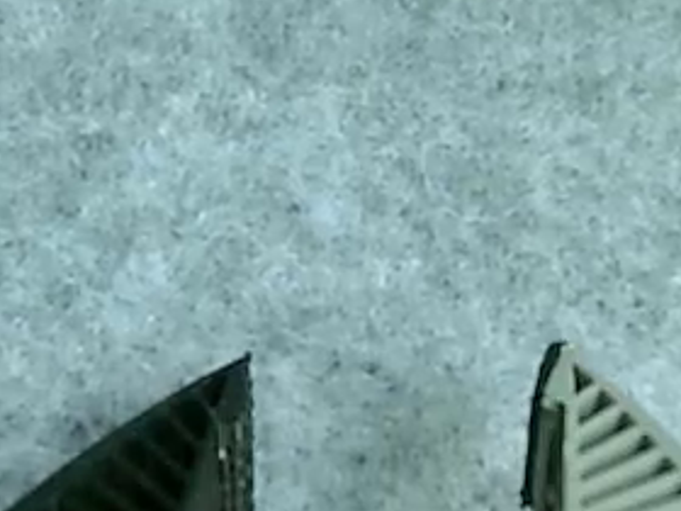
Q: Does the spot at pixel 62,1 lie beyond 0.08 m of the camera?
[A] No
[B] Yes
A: [B] Yes
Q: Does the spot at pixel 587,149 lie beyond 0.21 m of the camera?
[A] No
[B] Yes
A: [A] No
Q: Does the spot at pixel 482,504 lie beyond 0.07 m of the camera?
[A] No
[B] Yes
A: [B] Yes
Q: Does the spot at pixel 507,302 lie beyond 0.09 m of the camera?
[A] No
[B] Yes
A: [B] Yes
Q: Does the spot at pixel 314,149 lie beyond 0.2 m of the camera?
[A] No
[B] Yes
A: [A] No
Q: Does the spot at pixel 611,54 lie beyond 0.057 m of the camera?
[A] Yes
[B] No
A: [A] Yes
